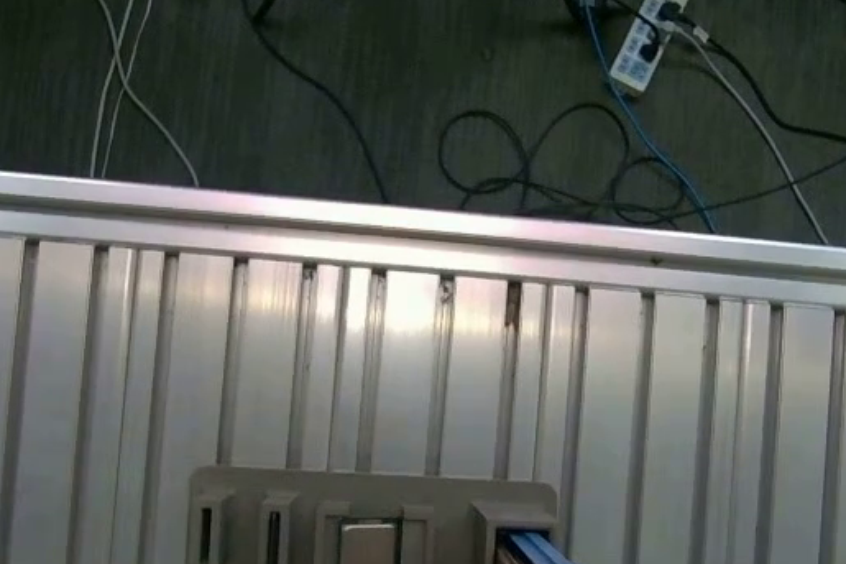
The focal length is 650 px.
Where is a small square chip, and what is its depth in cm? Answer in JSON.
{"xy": [370, 548], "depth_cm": 35.8}
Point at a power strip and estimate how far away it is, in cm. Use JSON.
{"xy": [648, 33], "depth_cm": 123.8}
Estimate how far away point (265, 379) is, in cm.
37.6
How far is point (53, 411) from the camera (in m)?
0.371
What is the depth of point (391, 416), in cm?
37.8
